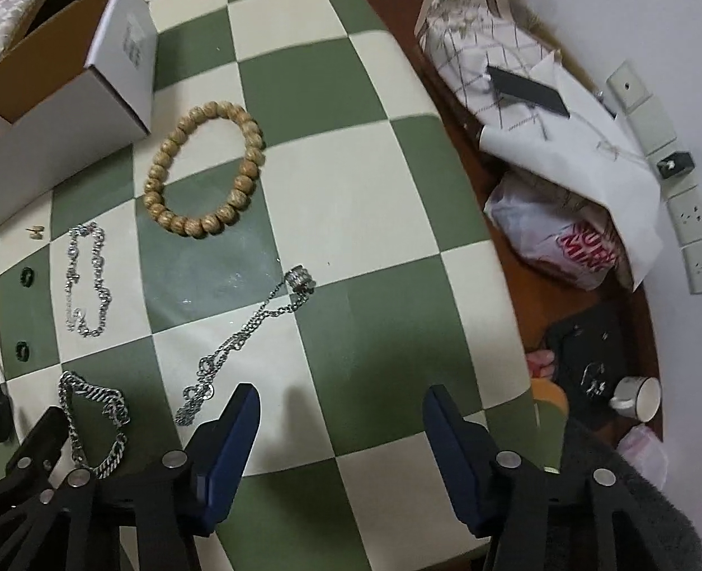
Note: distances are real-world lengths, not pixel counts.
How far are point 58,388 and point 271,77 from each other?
234mm

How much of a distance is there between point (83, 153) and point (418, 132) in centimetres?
20.7

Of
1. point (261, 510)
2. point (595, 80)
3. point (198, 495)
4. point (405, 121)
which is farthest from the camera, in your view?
point (595, 80)

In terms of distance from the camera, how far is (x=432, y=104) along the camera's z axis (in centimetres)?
18.4

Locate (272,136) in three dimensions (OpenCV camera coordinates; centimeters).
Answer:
(-4.3, -8.2, 17.5)

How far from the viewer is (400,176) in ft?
0.567

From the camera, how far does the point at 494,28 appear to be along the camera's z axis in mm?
499

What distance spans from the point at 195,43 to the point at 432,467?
0.311 m

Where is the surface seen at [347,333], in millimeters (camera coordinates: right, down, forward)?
(-2, 22, 159)

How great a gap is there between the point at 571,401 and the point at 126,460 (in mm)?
722

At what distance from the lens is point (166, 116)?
0.583 feet

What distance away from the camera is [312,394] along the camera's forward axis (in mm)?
154

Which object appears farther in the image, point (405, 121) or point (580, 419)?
point (580, 419)

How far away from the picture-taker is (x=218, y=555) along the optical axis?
0.449 feet

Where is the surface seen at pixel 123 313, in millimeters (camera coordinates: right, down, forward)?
(-123, 14, 158)

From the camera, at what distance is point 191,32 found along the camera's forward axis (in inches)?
7.54

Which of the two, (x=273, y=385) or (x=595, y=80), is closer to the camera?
(x=273, y=385)

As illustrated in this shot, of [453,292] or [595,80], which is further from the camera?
[595,80]

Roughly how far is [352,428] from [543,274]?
2.018ft

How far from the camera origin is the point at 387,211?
0.169 m

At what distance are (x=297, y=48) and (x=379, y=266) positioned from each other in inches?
6.16

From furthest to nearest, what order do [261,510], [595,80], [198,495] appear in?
[595,80] > [261,510] > [198,495]

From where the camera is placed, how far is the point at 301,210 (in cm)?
16.8
